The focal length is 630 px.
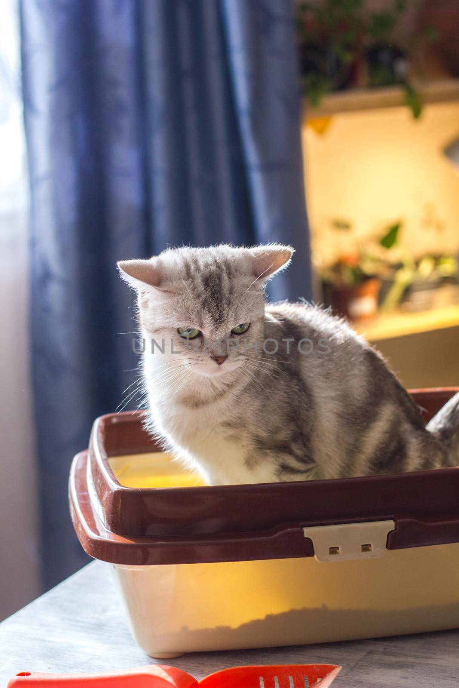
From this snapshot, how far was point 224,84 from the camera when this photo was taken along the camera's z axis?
169 cm

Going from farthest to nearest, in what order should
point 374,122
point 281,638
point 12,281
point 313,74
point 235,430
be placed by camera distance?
1. point 374,122
2. point 313,74
3. point 12,281
4. point 235,430
5. point 281,638

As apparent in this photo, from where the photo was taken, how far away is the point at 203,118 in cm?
168

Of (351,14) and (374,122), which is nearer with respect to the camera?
(351,14)

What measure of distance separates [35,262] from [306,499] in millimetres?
1091

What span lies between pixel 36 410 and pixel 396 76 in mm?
1539

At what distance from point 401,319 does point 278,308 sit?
1267mm

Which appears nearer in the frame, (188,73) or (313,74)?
(188,73)

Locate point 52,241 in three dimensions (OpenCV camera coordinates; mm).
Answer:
(-414, -241, 1480)

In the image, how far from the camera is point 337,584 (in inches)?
26.5

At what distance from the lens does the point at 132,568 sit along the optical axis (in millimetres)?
646

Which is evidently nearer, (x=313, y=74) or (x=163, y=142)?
(x=163, y=142)

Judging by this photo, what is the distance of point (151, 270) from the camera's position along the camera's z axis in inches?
32.8

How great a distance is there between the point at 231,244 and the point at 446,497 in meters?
1.10

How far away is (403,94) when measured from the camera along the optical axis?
204 cm

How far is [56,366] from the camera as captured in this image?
1.55m

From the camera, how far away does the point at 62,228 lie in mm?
1479

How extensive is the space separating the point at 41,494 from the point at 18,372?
1.02ft

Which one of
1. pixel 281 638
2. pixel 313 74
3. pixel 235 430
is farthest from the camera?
pixel 313 74

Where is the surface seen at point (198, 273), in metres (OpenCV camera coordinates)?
(-0.04, -0.10, 0.87)

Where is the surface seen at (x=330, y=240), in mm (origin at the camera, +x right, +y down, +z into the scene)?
(391, -402, 2461)

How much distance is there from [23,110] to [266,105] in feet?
2.02

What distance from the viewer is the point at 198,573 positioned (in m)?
0.65
